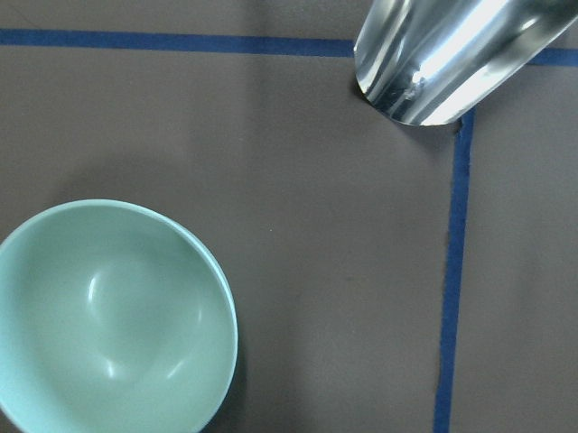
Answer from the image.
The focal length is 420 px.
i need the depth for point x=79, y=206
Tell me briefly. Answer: Roughly 21.0 cm from the viewpoint.
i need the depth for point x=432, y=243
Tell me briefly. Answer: Roughly 25.2 cm from the viewpoint.
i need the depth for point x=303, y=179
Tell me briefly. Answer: Roughly 25.3 cm from the viewpoint.
